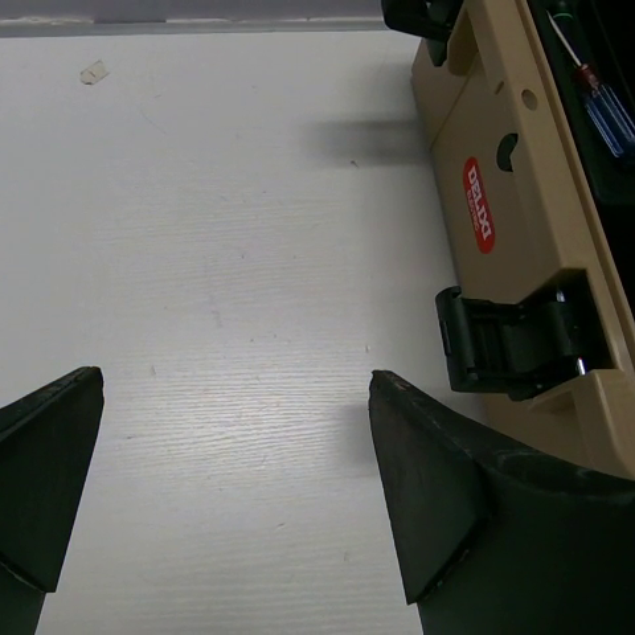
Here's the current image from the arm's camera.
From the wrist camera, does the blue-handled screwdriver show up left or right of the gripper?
Right

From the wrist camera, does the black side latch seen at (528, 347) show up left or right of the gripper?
Right

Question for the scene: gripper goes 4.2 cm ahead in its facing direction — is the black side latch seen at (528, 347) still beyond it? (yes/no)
Yes

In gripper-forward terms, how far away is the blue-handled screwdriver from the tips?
22.4 cm

